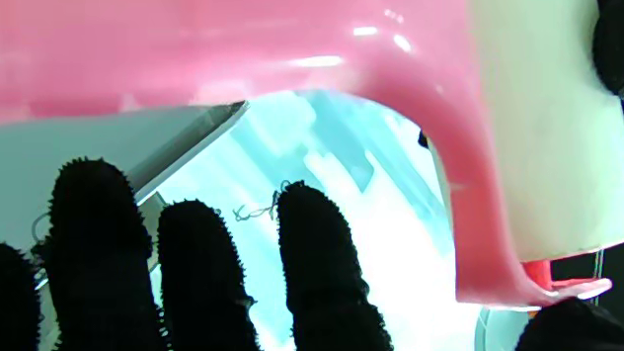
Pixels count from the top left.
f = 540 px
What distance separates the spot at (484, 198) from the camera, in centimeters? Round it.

~12 centimeters

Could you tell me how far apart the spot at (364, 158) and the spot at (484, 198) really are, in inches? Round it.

~31 inches

